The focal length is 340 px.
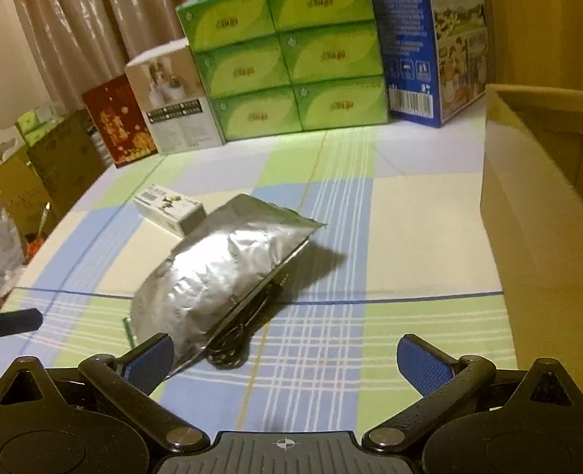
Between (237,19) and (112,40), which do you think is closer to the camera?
(237,19)

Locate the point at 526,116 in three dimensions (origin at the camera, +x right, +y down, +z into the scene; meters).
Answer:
(0.182, -0.096, 0.211)

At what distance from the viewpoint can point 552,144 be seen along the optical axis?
21.7 cm

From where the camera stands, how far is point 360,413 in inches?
7.27

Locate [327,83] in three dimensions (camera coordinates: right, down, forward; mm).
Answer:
(50, -209, 436)

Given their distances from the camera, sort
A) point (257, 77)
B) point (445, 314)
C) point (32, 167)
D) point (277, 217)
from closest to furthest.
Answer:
point (445, 314), point (277, 217), point (257, 77), point (32, 167)

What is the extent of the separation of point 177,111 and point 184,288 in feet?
1.197

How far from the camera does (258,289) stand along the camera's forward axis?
240mm

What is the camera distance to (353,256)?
11.29 inches

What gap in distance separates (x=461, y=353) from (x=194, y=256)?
19.7 cm

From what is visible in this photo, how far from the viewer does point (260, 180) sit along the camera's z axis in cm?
41.6

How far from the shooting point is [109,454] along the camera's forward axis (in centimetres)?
4.6

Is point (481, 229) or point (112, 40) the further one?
point (112, 40)

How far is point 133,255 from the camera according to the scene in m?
0.358

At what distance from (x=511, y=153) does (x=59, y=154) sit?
4.100 feet

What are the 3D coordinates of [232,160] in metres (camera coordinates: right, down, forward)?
(-0.083, -0.108, 0.474)

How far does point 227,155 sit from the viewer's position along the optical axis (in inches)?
19.32

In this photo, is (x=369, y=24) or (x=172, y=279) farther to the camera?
(x=369, y=24)

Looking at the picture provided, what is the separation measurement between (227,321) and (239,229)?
0.228 feet

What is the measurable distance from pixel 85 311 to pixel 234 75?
360mm

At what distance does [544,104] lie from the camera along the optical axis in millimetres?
199

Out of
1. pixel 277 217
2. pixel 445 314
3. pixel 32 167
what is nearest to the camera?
pixel 445 314

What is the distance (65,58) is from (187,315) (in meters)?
1.752
